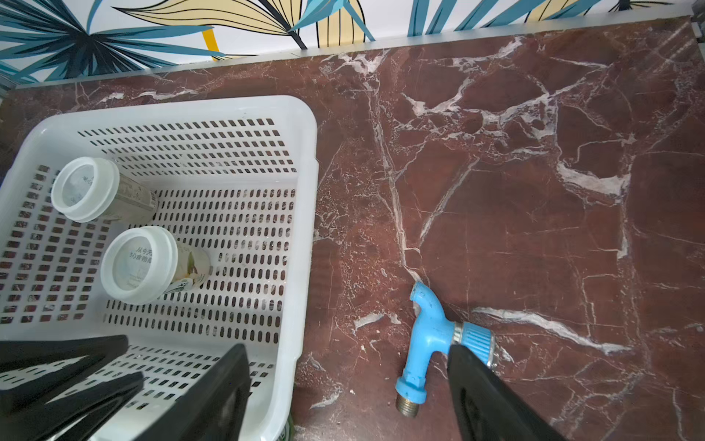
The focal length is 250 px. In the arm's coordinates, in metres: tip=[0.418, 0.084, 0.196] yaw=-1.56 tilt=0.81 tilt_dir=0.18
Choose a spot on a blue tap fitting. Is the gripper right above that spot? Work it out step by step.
Blue tap fitting: pixel (426, 335)
Spot straight below the gripper: (375, 326)
Error right in the picture ~ 0.049 m
Error up in the picture ~ -0.005 m
Picture right, in the arm's axes = (cos(yaw), sin(yaw)) = (cos(-1.56), sin(-1.56)) = (0.011, -1.000)
Picture up, in the arm's axes = (-sin(yaw), cos(yaw)) = (1.000, 0.011)
Move = error right * picture right + error up * picture up = 0.049 * (0.011, -1.000) + (-0.005) * (1.000, 0.011) = (-0.004, -0.049) m
Target = tip + move = (0.418, 0.084) + (-0.004, -0.049) = (0.414, 0.035) m
Distance to move = sqrt((-0.004)**2 + (-0.049)**2) = 0.049 m
Lined up (within 0.02 m)? 0.049 >= 0.02, so no
